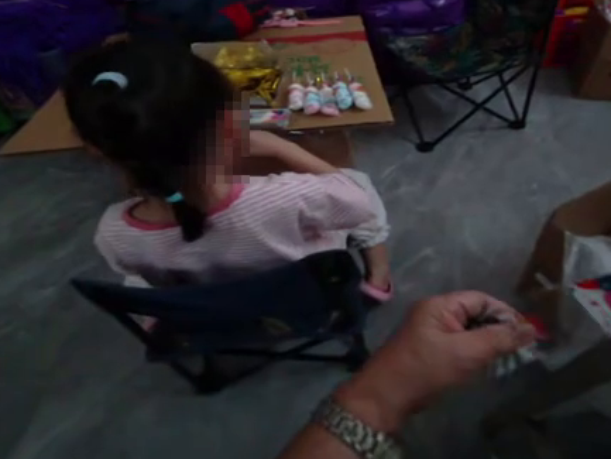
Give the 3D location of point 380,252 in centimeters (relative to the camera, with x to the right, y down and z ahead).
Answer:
(14.8, 5.3, 91.8)

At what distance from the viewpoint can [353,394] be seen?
1.036ft

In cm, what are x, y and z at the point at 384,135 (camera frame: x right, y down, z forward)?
(26.1, -41.3, 144.1)

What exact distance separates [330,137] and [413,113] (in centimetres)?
63.6

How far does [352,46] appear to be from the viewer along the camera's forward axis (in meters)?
0.97

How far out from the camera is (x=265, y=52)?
883mm

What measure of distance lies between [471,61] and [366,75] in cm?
53.0

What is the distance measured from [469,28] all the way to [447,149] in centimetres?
51.9

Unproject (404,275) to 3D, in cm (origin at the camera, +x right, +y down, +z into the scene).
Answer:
(22.8, 12.7, 108.1)

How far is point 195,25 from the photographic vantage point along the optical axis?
895mm

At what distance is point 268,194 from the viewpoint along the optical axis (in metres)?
0.54

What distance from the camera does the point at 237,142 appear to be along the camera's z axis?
0.52 metres

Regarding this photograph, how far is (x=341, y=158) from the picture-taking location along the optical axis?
35.08 inches

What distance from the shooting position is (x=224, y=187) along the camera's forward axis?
0.53 meters

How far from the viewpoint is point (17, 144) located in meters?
0.89
